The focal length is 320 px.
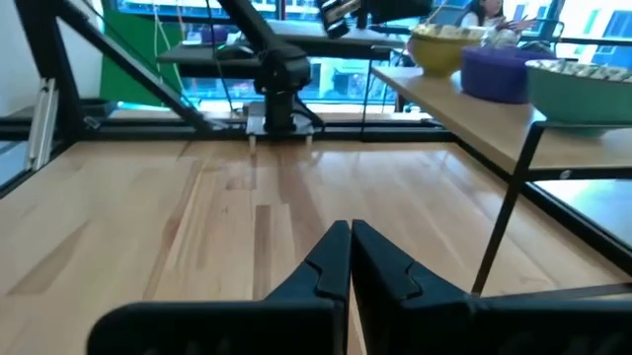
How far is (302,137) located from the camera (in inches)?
24.31

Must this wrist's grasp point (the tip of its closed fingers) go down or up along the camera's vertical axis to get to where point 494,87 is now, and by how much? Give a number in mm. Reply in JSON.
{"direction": "up", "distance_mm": 130}

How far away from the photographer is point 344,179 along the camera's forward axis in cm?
50.2

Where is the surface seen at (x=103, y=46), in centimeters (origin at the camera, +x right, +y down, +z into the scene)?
(-34.9, -20.9, 50.8)

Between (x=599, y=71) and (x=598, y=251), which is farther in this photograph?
(x=598, y=251)

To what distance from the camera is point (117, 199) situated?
414 millimetres

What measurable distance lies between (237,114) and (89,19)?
0.940ft

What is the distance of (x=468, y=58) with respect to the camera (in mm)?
412

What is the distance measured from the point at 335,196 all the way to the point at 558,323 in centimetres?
42.1

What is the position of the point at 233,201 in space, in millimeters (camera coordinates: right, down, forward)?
(-119, 32, 430)

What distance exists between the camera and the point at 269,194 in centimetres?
45.0

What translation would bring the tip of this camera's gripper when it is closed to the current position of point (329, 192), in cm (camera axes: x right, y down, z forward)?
(0.0, 0.3, 35.4)

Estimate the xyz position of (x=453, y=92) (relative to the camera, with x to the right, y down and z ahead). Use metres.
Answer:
(0.179, -0.116, 0.436)

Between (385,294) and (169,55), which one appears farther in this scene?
(169,55)

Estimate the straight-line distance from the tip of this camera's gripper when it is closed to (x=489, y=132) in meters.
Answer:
0.24

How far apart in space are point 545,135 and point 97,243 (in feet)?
1.53

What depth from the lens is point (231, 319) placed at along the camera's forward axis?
0.115 feet

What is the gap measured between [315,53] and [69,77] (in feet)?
2.25

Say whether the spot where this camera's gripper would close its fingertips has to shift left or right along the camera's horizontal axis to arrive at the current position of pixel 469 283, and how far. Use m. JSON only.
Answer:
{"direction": "right", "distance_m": 0.139}

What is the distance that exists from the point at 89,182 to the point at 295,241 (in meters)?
0.31

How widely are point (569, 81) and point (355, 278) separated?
297 mm

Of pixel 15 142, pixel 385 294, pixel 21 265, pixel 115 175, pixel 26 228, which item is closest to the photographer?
pixel 385 294

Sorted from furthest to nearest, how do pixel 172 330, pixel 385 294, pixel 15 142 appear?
pixel 15 142 > pixel 385 294 > pixel 172 330

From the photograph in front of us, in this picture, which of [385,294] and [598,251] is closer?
[385,294]

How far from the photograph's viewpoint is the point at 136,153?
533mm

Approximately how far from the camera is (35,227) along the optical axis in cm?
35.8

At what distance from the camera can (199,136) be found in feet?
1.94
